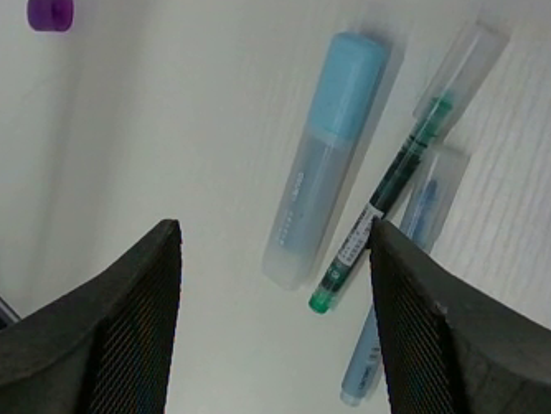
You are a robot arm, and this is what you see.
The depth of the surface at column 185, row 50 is thirty-four centimetres.
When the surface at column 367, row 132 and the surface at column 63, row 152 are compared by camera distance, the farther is the surface at column 63, row 152.
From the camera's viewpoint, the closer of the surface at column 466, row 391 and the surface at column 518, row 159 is the surface at column 466, row 391.
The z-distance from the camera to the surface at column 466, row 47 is twenty-four centimetres.
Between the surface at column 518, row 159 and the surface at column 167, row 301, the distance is sixteen centimetres.
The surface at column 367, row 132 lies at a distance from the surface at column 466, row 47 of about six centimetres.
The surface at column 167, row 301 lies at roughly thirteen centimetres from the camera.
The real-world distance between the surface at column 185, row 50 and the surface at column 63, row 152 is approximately thirteen centimetres.
